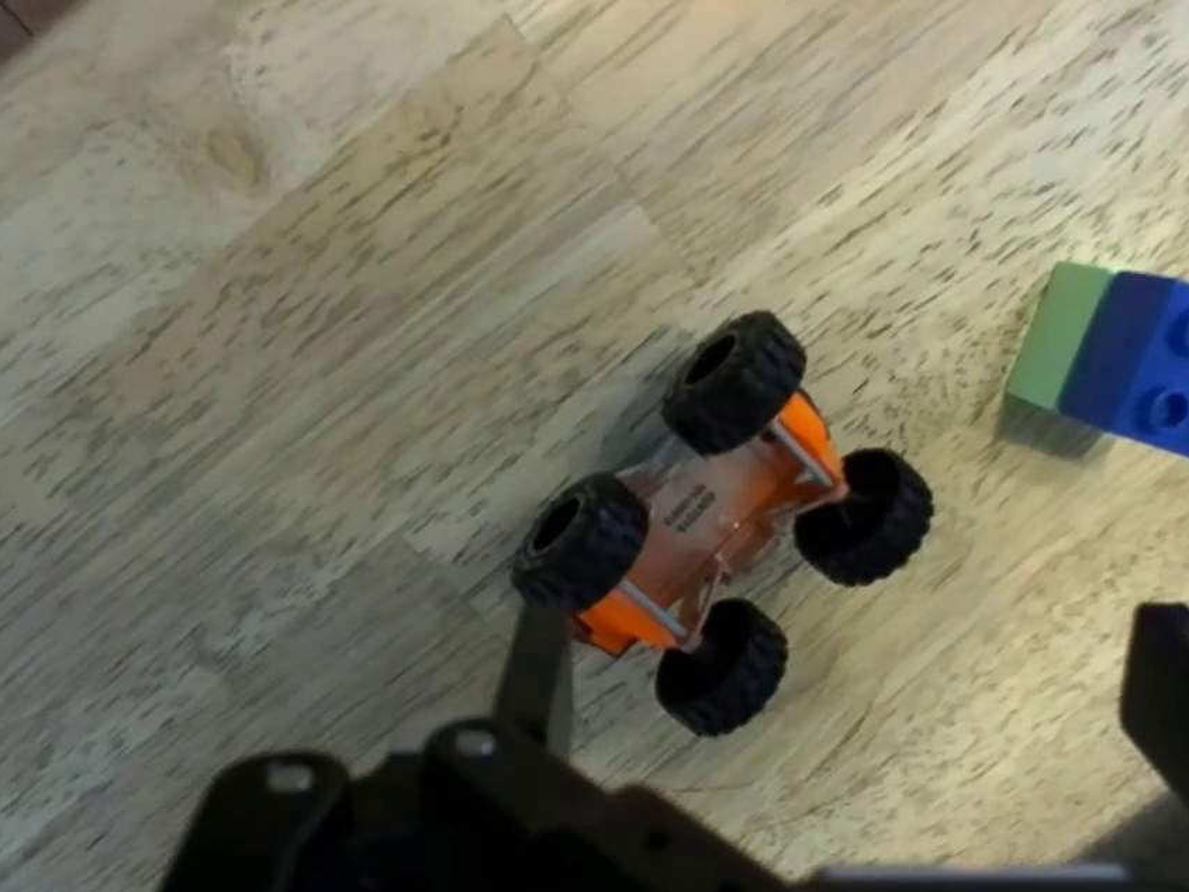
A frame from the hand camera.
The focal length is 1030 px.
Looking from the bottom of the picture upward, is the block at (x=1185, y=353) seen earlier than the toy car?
No.
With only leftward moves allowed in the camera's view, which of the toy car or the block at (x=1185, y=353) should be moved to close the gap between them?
The block.
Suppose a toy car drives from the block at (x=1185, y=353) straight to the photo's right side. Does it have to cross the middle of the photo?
No.
